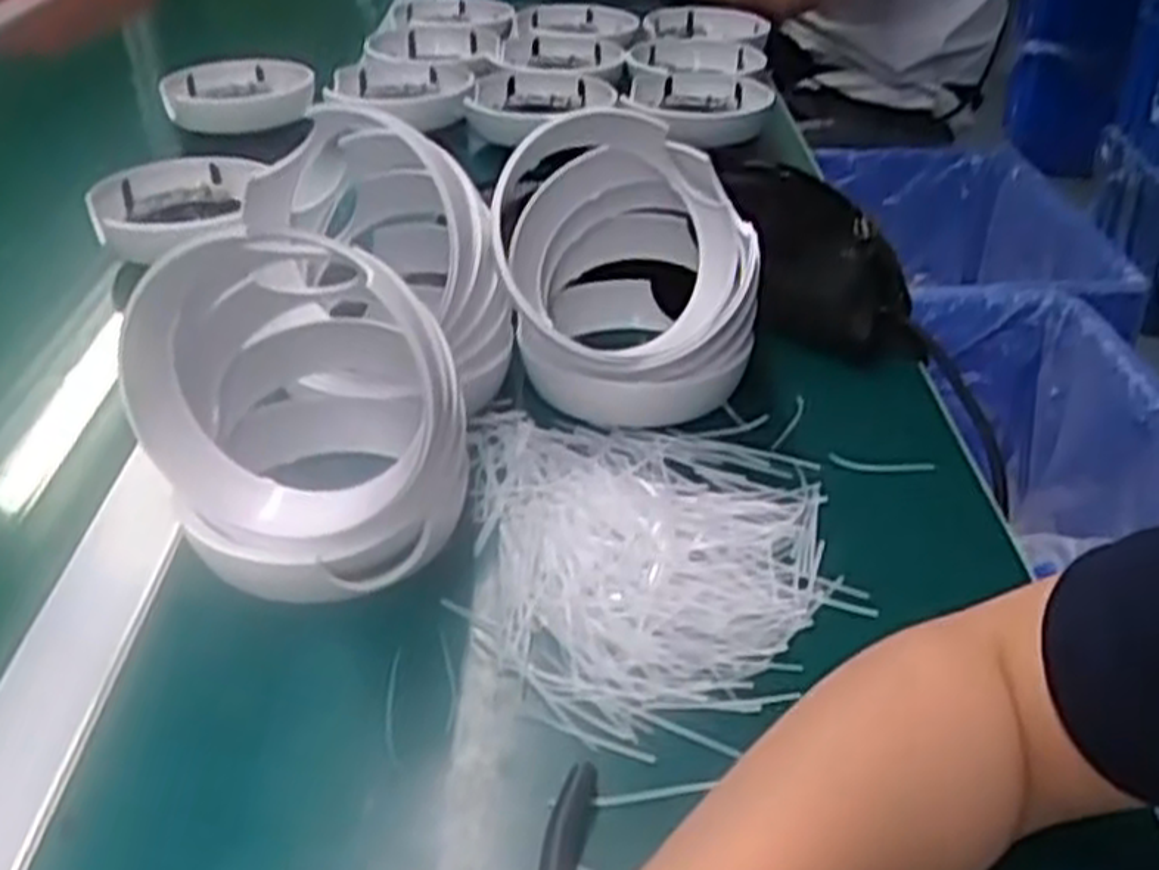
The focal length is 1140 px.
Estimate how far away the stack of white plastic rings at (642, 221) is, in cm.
56.4
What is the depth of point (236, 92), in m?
0.91
